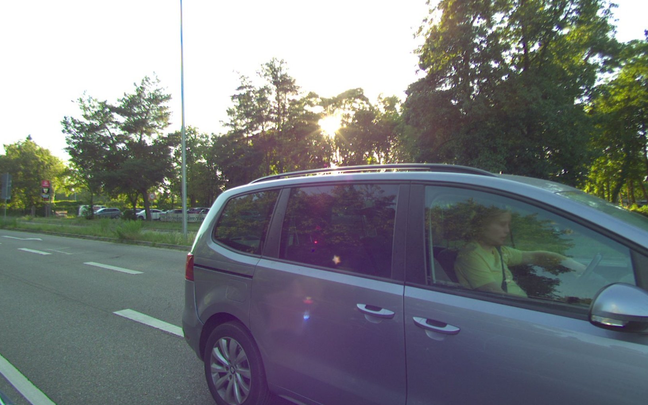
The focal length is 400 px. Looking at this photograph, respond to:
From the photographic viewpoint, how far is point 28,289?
7.28 metres

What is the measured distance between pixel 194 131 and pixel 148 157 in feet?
81.9

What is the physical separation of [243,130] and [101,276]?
1846 inches

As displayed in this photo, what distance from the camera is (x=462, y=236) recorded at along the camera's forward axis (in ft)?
7.64

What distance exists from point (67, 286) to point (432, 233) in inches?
312

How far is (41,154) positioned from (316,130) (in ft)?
173

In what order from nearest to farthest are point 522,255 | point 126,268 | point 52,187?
point 522,255 → point 126,268 → point 52,187

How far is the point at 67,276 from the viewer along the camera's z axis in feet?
28.4

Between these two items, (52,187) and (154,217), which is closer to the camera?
(154,217)

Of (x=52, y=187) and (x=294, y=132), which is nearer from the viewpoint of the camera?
(x=294, y=132)

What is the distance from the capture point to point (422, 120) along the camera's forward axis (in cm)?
2063

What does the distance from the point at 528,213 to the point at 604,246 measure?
316 mm

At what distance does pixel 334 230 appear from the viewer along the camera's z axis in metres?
2.43

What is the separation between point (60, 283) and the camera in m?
7.80

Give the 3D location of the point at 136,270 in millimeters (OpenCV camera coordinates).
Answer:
(-4546, 1602, 9525)

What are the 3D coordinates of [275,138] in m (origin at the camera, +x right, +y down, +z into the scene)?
(-5.96, -7.55, 48.41)

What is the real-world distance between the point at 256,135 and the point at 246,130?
7.24 feet

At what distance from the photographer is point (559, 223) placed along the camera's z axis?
1657 millimetres

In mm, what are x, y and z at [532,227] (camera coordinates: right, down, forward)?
(917, 110, 1763)

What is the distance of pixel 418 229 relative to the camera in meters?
2.04

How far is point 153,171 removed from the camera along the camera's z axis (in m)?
37.6

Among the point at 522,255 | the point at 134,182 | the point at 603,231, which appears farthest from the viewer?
the point at 134,182

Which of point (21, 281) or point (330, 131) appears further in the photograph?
point (330, 131)
